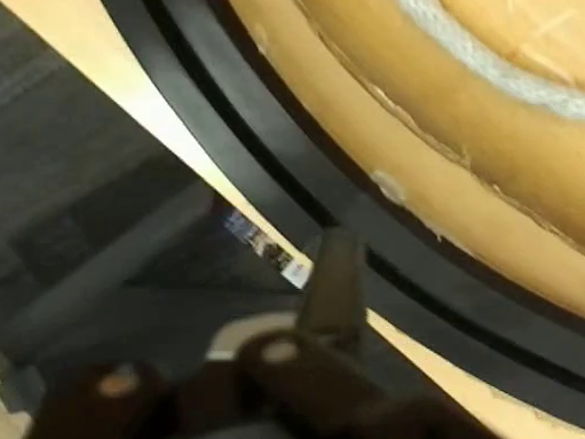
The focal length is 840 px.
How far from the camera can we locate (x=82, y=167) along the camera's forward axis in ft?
5.75

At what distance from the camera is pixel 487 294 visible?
0.49 metres

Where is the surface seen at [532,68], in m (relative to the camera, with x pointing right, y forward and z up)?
(0.144, 0.489, 0.092)

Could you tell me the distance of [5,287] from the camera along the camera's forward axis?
6.547 ft

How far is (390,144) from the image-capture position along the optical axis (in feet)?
1.72

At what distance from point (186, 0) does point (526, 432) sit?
14.12 inches

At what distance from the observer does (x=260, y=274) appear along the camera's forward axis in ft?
5.38

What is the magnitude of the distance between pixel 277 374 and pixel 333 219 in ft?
1.30

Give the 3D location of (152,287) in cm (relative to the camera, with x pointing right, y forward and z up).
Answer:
(-26.9, 176.0, -13.4)

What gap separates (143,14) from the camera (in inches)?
19.86

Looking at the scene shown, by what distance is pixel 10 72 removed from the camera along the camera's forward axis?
174.4 cm

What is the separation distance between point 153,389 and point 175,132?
51.9 cm

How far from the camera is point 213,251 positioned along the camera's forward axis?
5.488 ft

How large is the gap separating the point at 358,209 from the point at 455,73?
106mm

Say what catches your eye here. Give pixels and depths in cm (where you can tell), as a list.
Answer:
- rope [575,104]
- skate [278,120]: 49.4 cm
